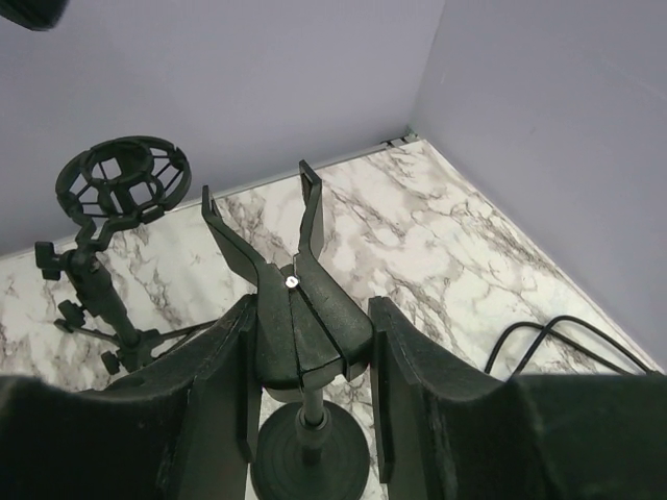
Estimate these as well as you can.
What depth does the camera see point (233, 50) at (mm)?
479 mm.
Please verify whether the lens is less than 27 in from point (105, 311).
Yes.
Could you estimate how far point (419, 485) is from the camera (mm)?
66 mm.
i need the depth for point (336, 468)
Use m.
0.369 m.
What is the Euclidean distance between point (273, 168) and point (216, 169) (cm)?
9.4 cm.
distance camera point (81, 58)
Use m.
0.405 m.
